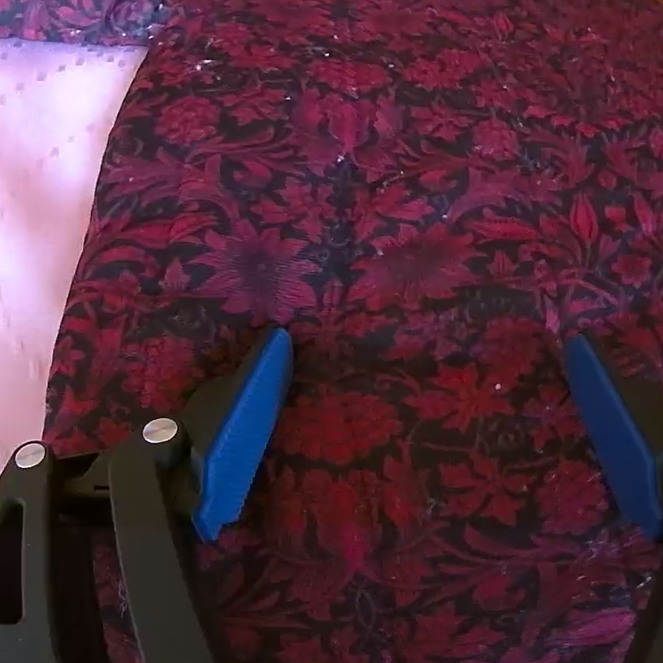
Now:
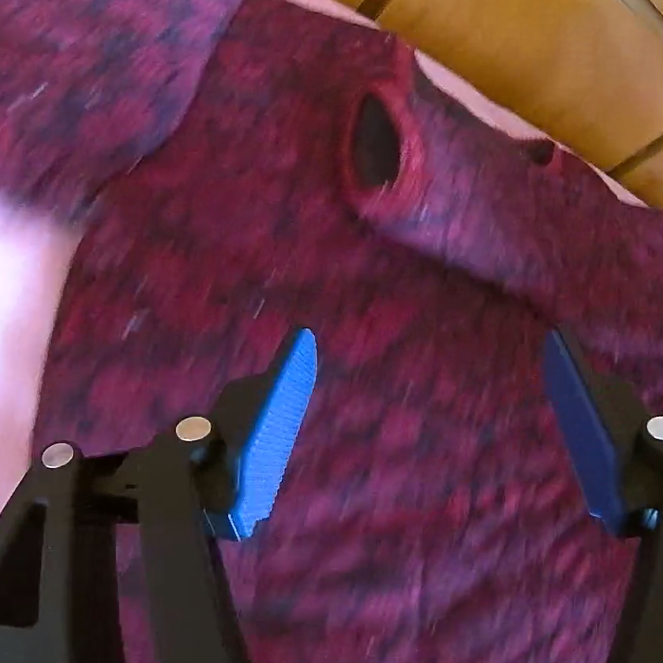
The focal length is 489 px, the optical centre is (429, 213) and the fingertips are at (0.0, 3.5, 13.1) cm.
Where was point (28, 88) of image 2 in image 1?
out of view
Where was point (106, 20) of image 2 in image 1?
out of view
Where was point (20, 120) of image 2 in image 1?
out of view
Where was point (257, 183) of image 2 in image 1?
out of view
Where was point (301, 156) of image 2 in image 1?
out of view
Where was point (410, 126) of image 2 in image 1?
out of view
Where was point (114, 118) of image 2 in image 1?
out of view
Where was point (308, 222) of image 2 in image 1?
[364, 7]
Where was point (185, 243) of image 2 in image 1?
[249, 21]
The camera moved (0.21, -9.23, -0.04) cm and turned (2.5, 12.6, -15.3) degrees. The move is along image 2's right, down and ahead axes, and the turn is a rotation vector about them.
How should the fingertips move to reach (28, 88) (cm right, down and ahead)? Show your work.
Match in image 1: out of view, so can't triangulate
Depth ≈ 12.3 cm
Right of the camera ≈ -14.0 cm
Down from the camera ≈ -4.3 cm
Offset = (right, down, depth) - fingertips = (-14.0, -4.3, 12.3) - (0.0, 3.5, 13.1) = (-14.0, -7.8, -0.8) cm
Would closing now pinch that exact spot? no
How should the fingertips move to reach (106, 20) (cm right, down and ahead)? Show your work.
Match in image 1: out of view, so can't triangulate
Depth ≈ 15.9 cm
Right of the camera ≈ -13.5 cm
Down from the camera ≈ -8.0 cm
Offset = (right, down, depth) - fingertips = (-13.5, -8.0, 15.9) - (0.0, 3.5, 13.1) = (-13.5, -11.5, 2.8) cm
Would closing now pinch that exact spot? no
